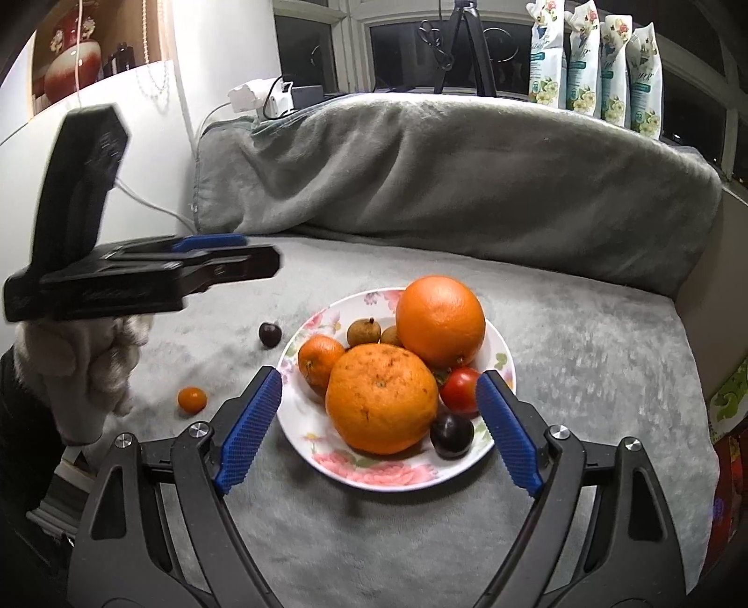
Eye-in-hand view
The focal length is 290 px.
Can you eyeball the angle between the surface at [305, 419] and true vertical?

56 degrees

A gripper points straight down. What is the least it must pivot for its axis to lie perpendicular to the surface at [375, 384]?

8 degrees

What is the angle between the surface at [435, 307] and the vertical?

70 degrees

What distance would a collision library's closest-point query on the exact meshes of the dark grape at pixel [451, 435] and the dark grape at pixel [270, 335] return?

17 centimeters

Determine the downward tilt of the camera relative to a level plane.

41 degrees

